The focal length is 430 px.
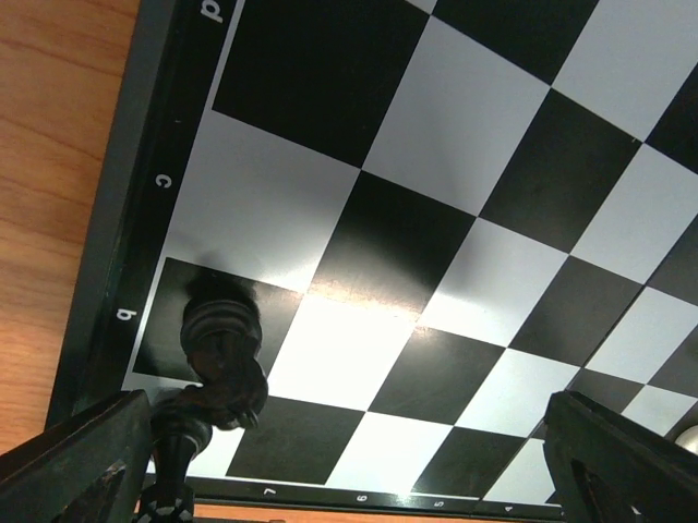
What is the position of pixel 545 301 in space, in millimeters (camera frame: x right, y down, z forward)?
(56, 10, 118)

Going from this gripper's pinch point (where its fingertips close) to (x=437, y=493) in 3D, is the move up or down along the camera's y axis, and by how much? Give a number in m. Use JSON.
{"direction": "down", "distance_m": 0.046}

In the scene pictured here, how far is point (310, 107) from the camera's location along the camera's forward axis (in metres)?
0.08

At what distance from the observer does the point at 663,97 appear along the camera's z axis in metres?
0.10

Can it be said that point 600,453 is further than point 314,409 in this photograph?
No

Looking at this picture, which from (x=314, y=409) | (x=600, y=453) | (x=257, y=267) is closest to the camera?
(x=600, y=453)

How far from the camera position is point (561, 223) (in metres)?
0.11

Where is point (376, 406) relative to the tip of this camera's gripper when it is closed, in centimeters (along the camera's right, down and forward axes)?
(0.8, 0.7, 2.7)

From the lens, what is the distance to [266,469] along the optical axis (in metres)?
0.12

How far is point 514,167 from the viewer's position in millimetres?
97

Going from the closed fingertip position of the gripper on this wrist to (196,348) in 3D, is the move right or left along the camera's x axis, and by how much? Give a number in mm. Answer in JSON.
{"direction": "left", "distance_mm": 32}

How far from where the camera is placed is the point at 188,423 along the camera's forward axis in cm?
10.0

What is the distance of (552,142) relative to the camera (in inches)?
3.80

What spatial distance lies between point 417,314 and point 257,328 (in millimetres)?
41

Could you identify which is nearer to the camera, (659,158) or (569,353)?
(659,158)

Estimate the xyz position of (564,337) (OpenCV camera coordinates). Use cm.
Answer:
(6.6, 2.2, 12.7)

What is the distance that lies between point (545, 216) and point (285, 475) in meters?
0.10

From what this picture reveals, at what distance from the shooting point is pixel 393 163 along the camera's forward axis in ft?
0.30

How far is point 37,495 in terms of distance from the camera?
62mm

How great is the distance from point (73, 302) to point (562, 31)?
0.12 m

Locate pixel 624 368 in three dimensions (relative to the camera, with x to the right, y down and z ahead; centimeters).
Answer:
(9.3, 3.5, 14.0)

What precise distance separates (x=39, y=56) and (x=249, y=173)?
0.05 m

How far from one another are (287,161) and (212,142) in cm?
1.5

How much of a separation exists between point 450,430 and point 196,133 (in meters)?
0.11

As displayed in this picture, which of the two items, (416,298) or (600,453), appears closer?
(600,453)

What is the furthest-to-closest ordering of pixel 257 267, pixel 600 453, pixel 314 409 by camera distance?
pixel 314 409, pixel 257 267, pixel 600 453

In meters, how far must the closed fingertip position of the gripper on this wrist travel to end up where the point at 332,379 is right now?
0.02
